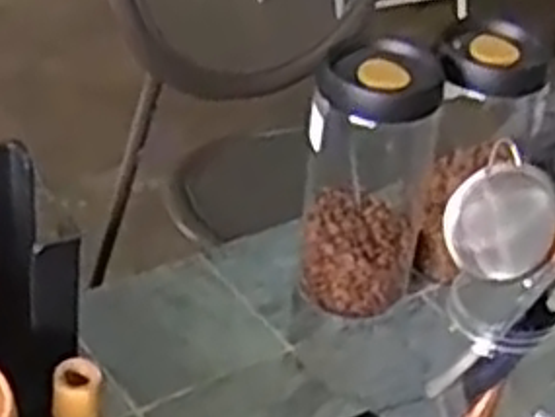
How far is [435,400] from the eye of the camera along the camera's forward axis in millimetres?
913

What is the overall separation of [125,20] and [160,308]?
621 mm

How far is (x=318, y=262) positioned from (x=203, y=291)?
4.26 inches

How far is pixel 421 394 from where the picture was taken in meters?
0.93

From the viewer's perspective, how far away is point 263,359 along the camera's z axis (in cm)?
96.3

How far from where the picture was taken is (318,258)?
99.1 centimetres

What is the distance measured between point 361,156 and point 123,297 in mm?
244

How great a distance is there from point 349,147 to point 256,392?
234 millimetres

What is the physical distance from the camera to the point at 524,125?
1044 mm

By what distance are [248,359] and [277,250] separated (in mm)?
143

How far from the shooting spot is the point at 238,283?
1.04 m

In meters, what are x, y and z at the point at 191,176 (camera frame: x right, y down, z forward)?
(-0.116, -0.043, 1.545)

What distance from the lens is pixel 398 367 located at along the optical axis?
3.134 feet

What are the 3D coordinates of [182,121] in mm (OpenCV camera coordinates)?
(-228, -207, 2726)

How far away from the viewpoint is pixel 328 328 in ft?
3.26

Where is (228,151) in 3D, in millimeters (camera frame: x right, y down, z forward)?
(-65, -77, 1531)

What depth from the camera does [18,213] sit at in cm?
83.3
